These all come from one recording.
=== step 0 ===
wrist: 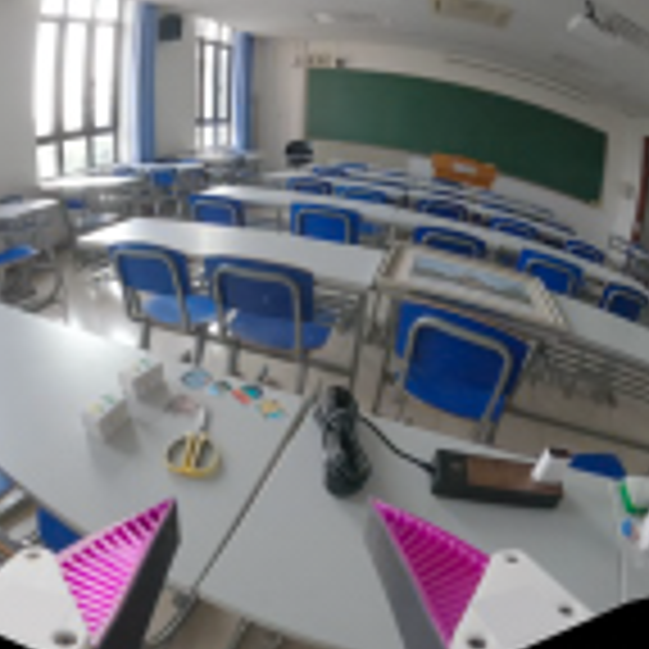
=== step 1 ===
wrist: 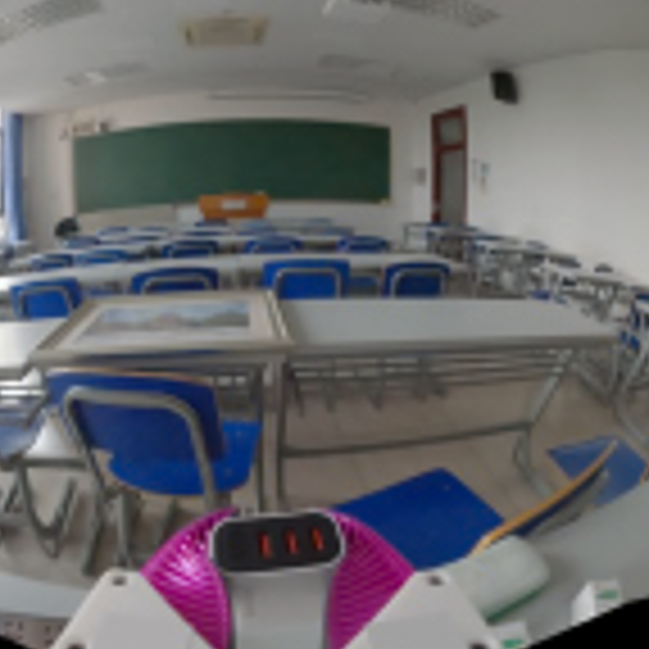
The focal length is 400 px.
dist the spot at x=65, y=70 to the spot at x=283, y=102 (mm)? Approximately 3629 mm
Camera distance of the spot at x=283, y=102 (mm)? Approximately 5970 mm
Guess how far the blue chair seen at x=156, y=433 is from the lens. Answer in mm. Approximately 692 mm
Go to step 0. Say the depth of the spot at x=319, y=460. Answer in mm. Approximately 562 mm
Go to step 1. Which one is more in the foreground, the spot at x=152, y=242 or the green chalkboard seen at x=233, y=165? The spot at x=152, y=242
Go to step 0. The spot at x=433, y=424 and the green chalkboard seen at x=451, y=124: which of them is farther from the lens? The green chalkboard seen at x=451, y=124
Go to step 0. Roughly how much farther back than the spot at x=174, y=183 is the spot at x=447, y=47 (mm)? Approximately 1245 mm
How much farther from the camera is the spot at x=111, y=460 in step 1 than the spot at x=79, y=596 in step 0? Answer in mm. 838 mm
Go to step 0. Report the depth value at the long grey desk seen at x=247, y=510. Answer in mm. Approximately 476 mm
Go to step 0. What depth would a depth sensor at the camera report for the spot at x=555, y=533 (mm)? Approximately 456 mm
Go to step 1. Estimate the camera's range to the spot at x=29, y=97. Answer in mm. Approximately 3851 mm
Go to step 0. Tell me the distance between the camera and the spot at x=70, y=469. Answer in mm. Approximately 466 mm
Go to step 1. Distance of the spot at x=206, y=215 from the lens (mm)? Approximately 5060 mm
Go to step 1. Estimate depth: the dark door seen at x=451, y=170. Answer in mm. Approximately 5994 mm
